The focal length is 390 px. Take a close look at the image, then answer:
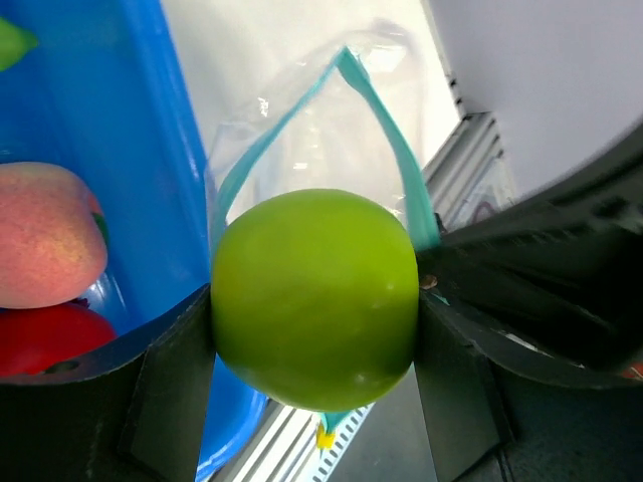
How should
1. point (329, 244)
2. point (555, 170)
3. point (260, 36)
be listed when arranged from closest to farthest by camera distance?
point (329, 244) → point (260, 36) → point (555, 170)

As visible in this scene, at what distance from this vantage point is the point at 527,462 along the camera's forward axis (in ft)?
0.220

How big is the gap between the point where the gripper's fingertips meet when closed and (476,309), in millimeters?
68

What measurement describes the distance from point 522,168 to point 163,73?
640 millimetres

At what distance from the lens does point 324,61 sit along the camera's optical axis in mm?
376

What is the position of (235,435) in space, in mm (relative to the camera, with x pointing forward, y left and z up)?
(215, 48, -105)

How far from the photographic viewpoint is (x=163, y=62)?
0.165 meters

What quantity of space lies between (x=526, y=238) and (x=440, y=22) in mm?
526

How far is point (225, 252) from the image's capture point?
124mm

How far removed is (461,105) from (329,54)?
0.308 meters

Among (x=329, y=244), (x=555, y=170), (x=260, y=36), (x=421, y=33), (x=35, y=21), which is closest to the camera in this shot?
(x=329, y=244)

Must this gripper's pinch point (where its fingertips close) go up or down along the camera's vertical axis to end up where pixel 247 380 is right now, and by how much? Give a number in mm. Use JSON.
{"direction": "down", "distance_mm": 24}

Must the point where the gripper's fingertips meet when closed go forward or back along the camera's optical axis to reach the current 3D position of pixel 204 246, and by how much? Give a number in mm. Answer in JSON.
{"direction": "forward", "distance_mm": 41}

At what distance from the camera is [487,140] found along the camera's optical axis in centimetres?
62.1

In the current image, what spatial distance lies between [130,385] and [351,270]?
6.3cm

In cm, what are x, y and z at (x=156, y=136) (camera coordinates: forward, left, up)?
(17.5, 7.5, 4.9)

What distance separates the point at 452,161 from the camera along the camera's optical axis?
0.565m

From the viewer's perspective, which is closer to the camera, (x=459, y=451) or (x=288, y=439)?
(x=459, y=451)

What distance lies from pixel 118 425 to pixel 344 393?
0.066m

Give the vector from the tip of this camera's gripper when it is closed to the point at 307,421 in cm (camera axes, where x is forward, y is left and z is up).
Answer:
(28.2, 1.5, -17.6)

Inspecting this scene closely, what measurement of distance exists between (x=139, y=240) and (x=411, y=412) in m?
0.483

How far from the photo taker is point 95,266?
0.206m

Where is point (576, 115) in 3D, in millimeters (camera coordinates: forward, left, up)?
(542, -354, 180)

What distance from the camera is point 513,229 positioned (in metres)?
0.143

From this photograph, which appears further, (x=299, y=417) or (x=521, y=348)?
(x=299, y=417)

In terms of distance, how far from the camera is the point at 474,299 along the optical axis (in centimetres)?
16.2

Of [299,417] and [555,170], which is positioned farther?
[555,170]
